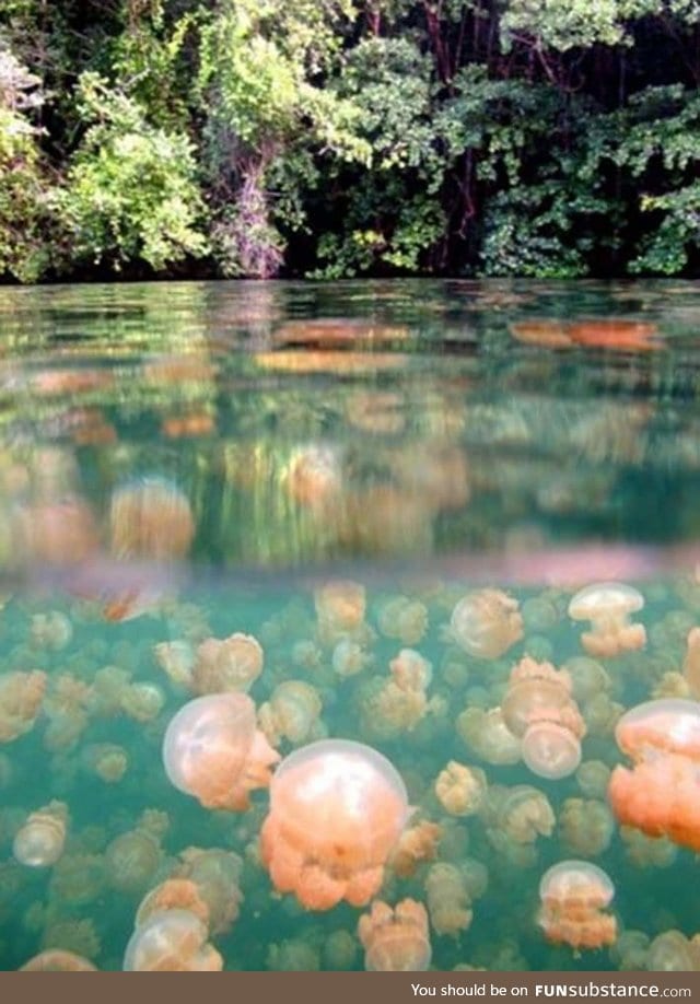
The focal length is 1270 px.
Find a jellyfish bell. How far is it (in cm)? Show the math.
Location: (333, 822)
Endpoints: (308, 908), (354, 744)
Size in the image = √((354 − 308)² + (908 − 744)²) = 170 px
True size ≈ 13.5 cm
Depth = focal length × true size ÷ size in the image = 1270 × 13.5 ÷ 170 = 100.9 cm
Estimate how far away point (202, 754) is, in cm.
103.2
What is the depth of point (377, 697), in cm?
107.2
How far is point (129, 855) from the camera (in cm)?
99.7
